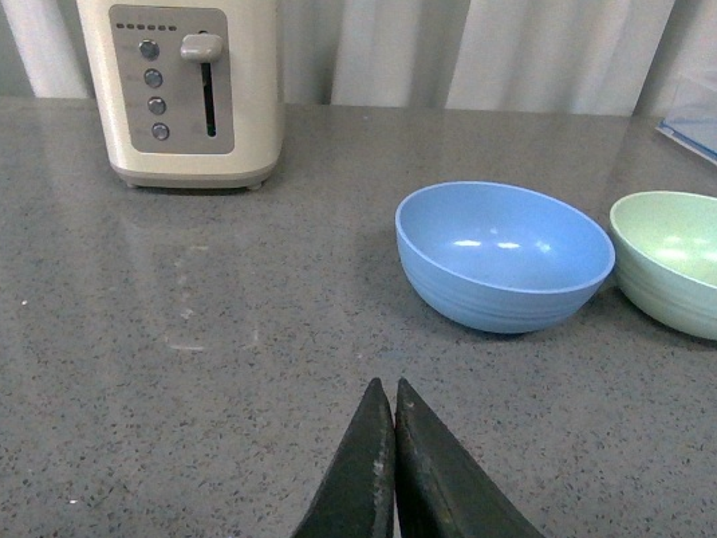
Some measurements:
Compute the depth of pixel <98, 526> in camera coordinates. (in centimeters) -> About 21.3 cm.
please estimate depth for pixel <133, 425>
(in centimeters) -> Looks like 25.7 cm.
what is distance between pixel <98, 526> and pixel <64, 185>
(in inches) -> Approximately 13.9 in.
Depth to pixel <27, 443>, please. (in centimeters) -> It's roughly 24.3 cm from the lens.
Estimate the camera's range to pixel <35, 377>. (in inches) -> Roughly 10.9 in.
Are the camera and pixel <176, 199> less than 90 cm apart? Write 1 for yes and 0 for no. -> 1
